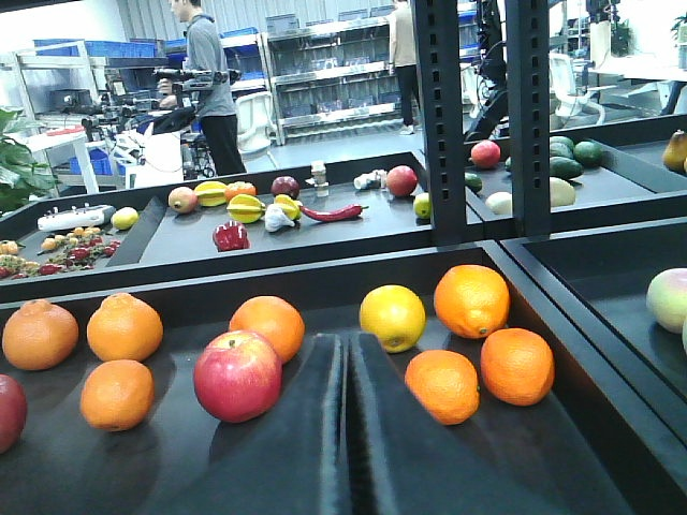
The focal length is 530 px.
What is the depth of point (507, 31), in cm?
76.6
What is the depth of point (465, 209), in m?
0.839
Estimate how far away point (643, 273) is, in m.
0.807
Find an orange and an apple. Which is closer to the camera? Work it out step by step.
Orange: at (274, 326), depth ~ 65.6 cm
Apple: at (237, 374), depth ~ 55.9 cm
Depths: 55.9 < 65.6
Closer to the camera: apple
